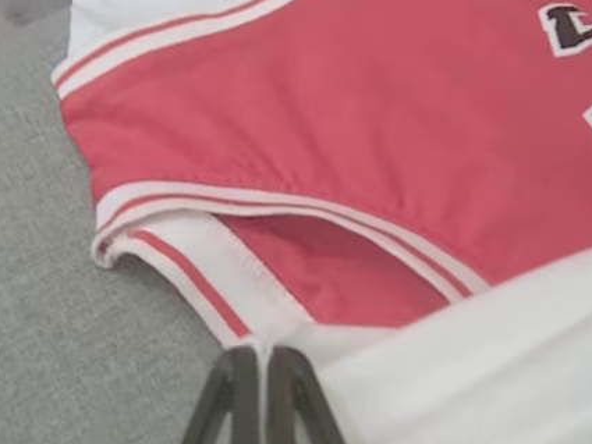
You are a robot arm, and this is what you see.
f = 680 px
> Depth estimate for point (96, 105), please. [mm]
218 mm
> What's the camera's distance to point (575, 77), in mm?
210 mm
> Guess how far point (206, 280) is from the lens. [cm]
17.5 cm
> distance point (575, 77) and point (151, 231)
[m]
0.131 m
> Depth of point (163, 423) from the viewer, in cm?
15.8 cm
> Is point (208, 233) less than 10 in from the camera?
Yes
